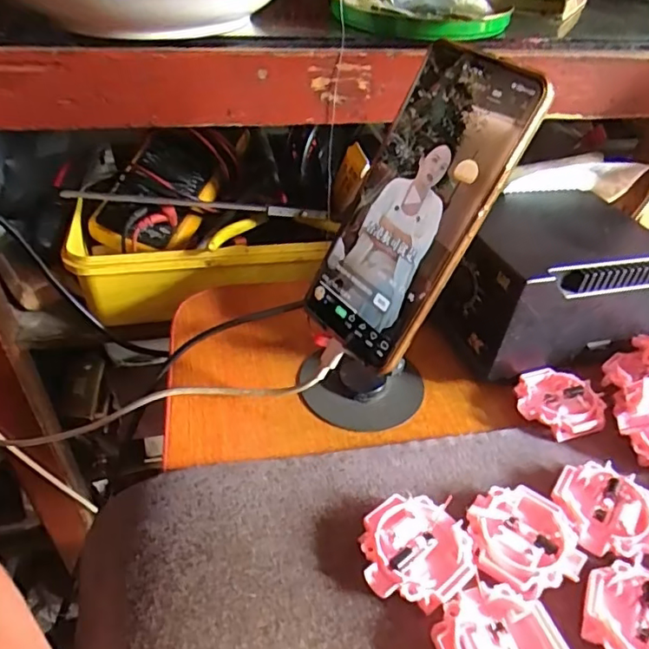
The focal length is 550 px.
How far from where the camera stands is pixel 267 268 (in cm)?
48.1

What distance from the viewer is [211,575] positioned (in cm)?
26.2

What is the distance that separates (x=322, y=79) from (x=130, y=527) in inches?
11.78

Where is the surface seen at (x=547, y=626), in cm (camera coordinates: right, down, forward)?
(9.7, 13.2, 24.2)

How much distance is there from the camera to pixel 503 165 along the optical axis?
0.26 m

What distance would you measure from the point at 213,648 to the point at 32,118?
1.037ft

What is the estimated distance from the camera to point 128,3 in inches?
11.69

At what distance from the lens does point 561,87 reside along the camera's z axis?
1.337 ft

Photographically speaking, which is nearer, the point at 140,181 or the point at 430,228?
the point at 430,228

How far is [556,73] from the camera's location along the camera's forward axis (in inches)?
15.67

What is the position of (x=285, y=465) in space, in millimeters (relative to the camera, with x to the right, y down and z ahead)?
(-22, 80, 313)

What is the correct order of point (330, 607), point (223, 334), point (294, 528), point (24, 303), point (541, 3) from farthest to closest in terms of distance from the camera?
point (24, 303), point (541, 3), point (223, 334), point (294, 528), point (330, 607)

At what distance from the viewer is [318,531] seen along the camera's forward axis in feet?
0.93

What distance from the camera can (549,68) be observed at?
0.40 meters

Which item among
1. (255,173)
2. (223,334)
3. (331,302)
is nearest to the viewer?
(331,302)

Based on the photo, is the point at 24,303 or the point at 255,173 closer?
the point at 24,303

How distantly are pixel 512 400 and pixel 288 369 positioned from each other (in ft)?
0.49

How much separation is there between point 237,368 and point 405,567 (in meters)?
0.18

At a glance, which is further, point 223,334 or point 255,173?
point 255,173

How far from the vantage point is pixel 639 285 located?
358 mm

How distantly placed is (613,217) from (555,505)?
0.28 meters

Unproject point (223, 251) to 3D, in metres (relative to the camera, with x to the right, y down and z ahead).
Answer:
(-0.085, -0.062, 0.466)

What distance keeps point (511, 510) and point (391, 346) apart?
106mm
